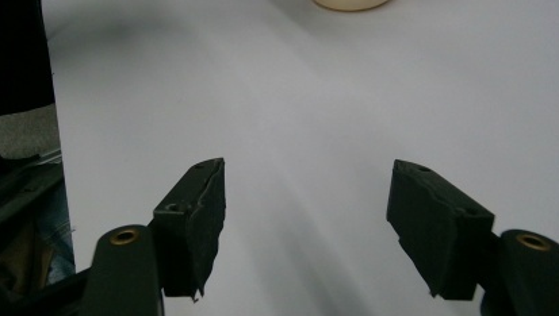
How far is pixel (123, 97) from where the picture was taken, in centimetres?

27.4

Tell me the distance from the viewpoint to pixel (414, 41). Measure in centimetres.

26.7

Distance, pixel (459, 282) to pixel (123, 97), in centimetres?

29.1

